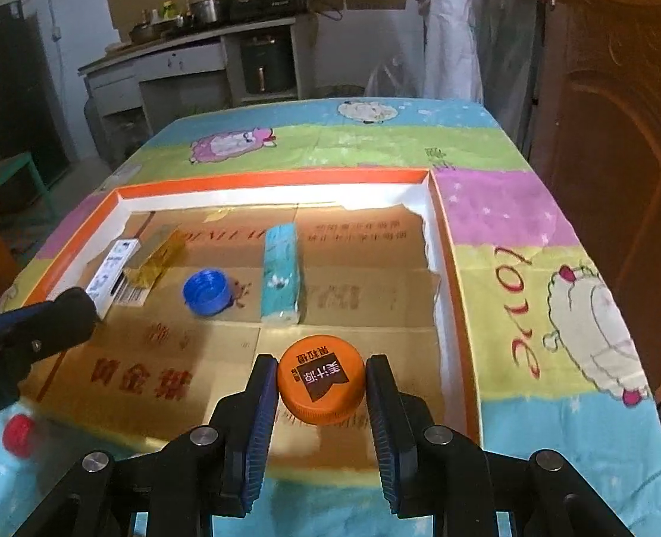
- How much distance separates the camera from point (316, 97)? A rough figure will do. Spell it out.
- one hundred seventy-six centimetres
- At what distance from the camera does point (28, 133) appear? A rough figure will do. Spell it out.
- one hundred eighty centimetres
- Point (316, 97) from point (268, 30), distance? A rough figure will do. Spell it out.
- forty-six centimetres
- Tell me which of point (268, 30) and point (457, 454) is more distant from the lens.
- point (268, 30)
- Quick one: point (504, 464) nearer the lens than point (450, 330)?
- yes
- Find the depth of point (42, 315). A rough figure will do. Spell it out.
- twelve centimetres
